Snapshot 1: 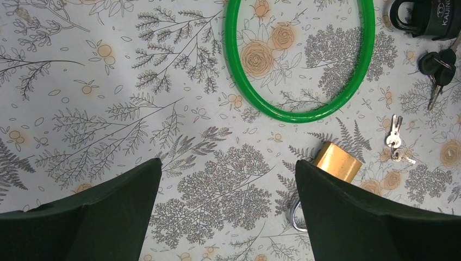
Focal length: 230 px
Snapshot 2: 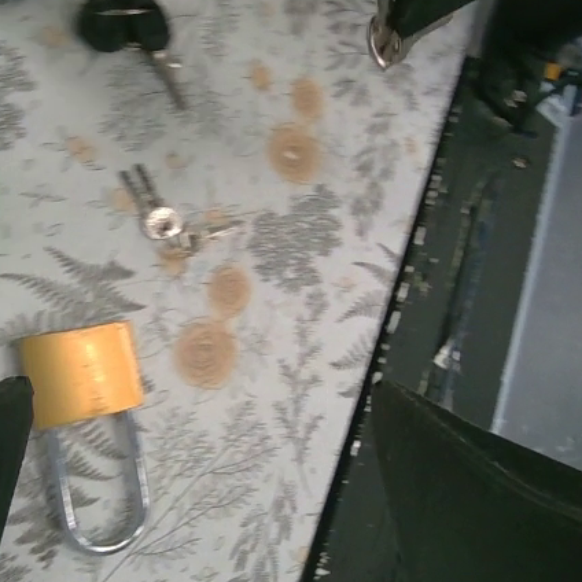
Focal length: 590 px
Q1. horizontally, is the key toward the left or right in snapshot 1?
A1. right

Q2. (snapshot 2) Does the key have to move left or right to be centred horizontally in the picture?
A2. right

